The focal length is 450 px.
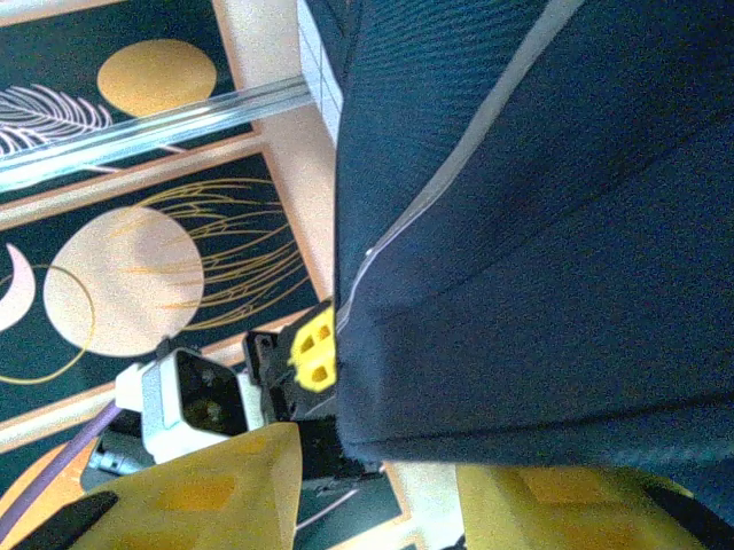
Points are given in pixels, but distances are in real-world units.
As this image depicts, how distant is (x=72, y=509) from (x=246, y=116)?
2.808 feet

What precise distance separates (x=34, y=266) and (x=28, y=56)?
32.1 cm

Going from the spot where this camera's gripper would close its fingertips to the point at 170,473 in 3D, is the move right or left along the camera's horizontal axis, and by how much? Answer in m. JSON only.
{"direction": "left", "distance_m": 0.033}

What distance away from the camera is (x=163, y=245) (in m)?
0.77

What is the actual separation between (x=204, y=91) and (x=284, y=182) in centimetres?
20.9

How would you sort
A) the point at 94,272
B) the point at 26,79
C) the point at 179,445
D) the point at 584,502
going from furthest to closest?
the point at 94,272
the point at 26,79
the point at 179,445
the point at 584,502

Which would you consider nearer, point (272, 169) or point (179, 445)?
point (179, 445)

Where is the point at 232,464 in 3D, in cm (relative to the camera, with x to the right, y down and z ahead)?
(-2.2, 3.0, 7.3)

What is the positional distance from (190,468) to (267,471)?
13mm

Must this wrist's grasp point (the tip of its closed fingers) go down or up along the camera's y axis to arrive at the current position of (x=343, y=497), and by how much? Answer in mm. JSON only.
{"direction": "down", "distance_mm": 293}

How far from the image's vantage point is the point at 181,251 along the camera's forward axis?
0.77 meters

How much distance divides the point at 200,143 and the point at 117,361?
40.4 centimetres

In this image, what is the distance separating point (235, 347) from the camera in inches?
28.73

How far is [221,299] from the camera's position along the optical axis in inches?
29.53

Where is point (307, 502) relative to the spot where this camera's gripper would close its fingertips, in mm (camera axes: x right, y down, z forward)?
(-89, 297, 577)

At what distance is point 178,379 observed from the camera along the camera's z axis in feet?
0.65

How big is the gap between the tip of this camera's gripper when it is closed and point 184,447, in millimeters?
133

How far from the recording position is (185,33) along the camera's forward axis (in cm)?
66.9

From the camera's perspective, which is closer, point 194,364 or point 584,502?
point 584,502

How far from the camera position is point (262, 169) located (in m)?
0.82

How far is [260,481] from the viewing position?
6.8cm

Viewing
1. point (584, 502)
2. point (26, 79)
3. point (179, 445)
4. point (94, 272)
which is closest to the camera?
point (584, 502)

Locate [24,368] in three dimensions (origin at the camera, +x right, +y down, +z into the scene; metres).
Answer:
(-0.531, 0.138, 0.696)

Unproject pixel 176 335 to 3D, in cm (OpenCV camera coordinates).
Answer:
(-30.7, 8.9, 72.8)

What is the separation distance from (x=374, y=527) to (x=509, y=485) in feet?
2.27

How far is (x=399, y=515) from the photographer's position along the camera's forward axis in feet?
2.23
